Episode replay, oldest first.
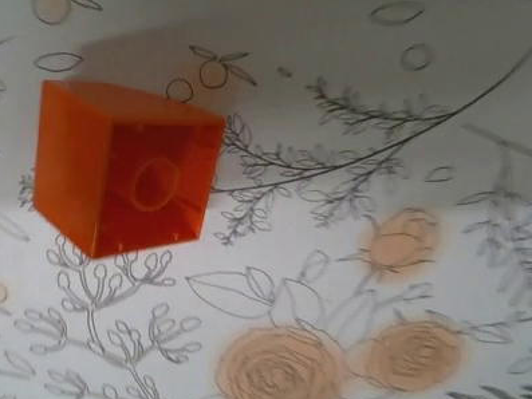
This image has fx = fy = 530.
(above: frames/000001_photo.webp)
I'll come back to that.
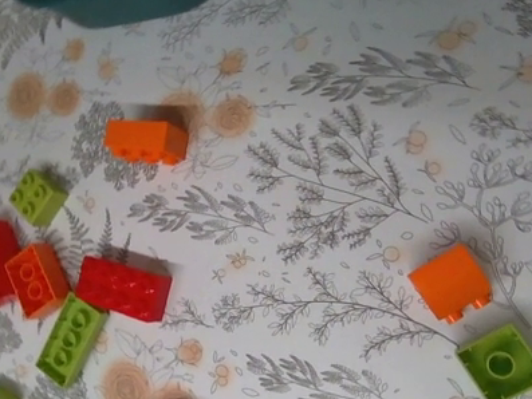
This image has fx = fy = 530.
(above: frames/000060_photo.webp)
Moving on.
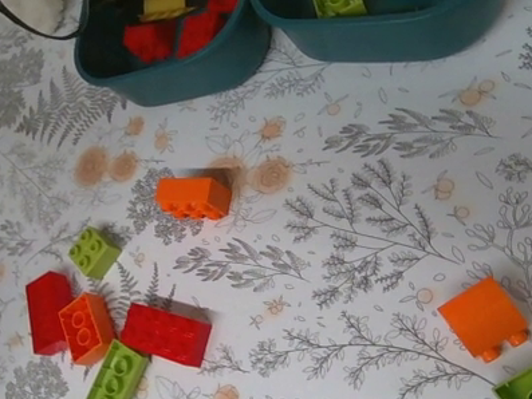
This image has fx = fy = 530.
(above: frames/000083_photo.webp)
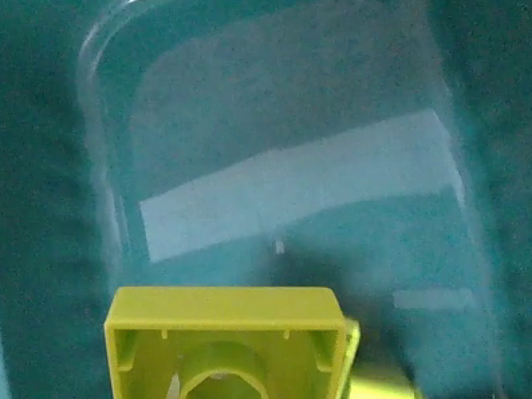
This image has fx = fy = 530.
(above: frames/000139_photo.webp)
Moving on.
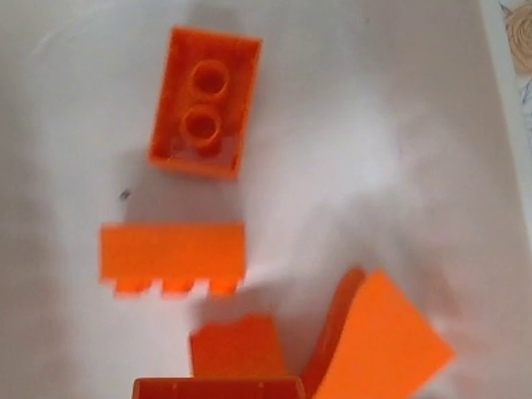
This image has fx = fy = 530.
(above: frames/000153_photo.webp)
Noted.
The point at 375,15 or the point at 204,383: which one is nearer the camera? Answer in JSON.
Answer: {"value": "point at 204,383"}
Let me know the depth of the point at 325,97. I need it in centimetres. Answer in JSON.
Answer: {"value_cm": 20.7}
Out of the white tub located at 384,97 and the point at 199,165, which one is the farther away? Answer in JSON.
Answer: {"value": "white tub located at 384,97"}
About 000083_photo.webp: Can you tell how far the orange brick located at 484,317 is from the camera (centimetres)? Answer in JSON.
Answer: {"value_cm": 27.4}
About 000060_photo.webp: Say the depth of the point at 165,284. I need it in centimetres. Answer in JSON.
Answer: {"value_cm": 34.7}
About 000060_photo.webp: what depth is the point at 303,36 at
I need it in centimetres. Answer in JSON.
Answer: {"value_cm": 35.3}
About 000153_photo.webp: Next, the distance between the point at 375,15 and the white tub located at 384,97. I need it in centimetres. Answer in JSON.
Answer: {"value_cm": 2.9}
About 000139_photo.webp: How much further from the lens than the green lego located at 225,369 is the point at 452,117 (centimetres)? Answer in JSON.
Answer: {"value_cm": 11.7}
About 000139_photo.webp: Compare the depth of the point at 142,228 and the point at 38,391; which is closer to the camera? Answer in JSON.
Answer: {"value": "point at 38,391"}
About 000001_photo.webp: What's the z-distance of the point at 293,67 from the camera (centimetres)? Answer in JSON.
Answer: {"value_cm": 12.8}
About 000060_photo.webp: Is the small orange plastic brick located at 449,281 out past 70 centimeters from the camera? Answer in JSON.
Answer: {"value": false}
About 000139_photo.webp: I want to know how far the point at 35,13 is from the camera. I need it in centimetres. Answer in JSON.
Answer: {"value_cm": 17.5}
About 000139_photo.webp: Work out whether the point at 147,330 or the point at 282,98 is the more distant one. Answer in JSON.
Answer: {"value": "point at 282,98"}
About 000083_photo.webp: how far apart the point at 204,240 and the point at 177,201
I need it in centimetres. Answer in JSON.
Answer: {"value_cm": 3.8}
